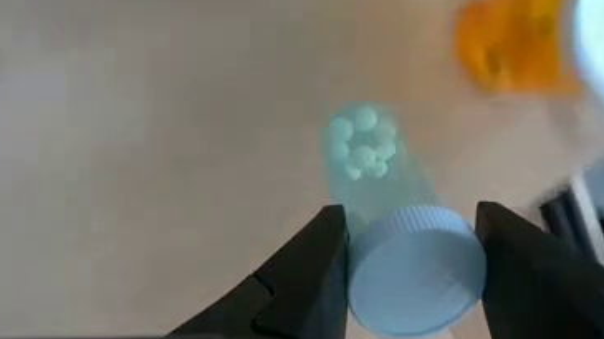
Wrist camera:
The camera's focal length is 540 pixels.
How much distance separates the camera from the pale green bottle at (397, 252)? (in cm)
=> It's 9.0cm away.
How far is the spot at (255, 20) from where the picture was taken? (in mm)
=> Somewhere near 168mm.
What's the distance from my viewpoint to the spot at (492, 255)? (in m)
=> It's 0.088m away.
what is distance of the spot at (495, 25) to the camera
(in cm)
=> 17.4cm or so.
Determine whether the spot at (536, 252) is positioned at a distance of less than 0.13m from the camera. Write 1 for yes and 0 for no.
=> 1
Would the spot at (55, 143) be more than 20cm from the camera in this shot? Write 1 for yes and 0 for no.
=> 0
